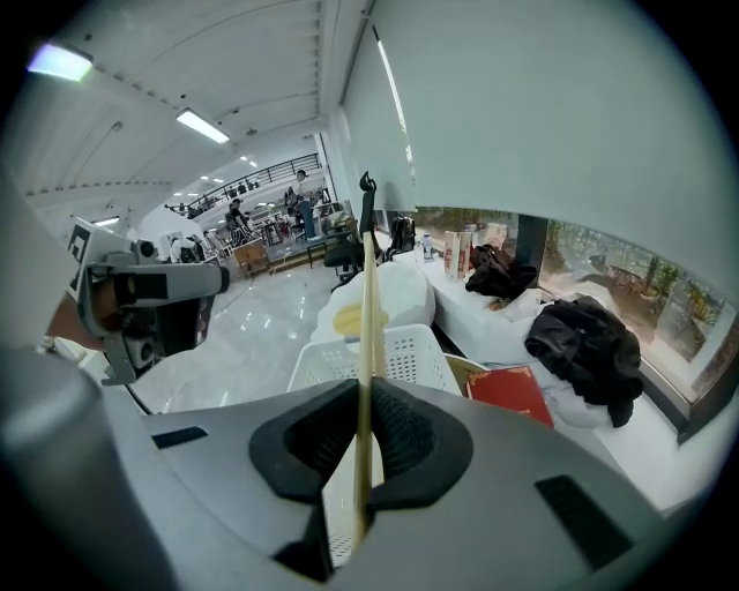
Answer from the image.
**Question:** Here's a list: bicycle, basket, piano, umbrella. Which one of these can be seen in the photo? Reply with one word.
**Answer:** Basket

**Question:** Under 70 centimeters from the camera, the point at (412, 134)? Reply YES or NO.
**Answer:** NO

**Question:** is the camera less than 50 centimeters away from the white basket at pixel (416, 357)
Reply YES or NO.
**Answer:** YES

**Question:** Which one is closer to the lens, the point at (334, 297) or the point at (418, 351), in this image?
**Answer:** point at (418, 351)

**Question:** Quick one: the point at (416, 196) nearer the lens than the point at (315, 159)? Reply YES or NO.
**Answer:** YES

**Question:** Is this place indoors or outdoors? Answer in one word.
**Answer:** Indoors

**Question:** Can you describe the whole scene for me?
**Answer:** A gripper holds a thin, pale stick-like object with a black tip above a white perforated basket in a large, bright indoor space. On the right, dark clothing lies on a white ledge beside low windows, with plants visible outside. In the background on the left there are people, desks and an upper level with a railing.

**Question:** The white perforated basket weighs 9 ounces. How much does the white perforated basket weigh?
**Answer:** The white perforated basket weighs 9 ounces.

